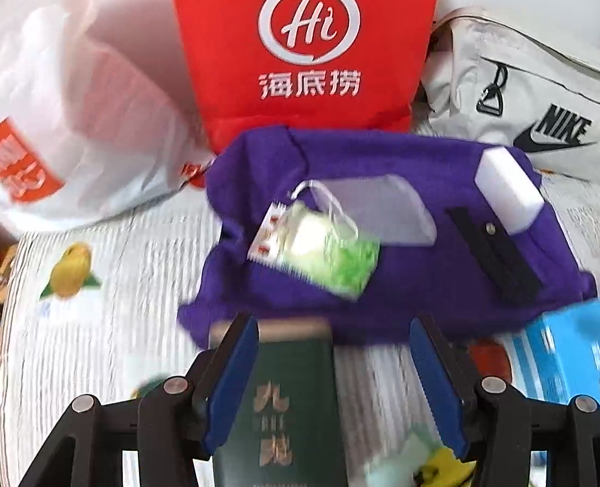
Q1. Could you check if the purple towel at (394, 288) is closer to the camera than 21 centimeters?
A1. no

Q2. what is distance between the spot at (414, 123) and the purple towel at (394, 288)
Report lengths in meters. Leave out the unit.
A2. 0.245

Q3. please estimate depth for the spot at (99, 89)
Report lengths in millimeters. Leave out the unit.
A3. 210

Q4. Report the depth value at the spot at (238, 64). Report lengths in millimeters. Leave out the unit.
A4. 269

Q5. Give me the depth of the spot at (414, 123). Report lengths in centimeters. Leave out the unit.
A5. 40.2

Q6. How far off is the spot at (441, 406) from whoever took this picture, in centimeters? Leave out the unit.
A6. 7.6

